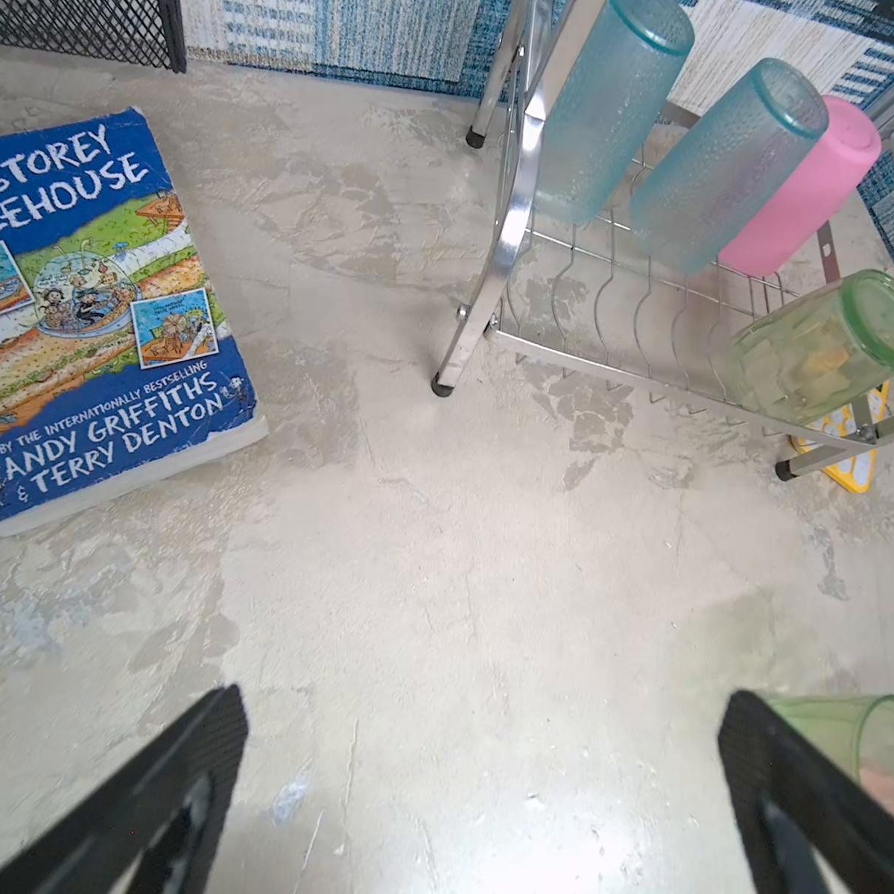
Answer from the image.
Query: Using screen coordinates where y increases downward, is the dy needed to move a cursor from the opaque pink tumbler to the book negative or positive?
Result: Positive
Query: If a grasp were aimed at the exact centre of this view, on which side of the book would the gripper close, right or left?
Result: Right
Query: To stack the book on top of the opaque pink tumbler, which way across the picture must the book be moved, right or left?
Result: Right
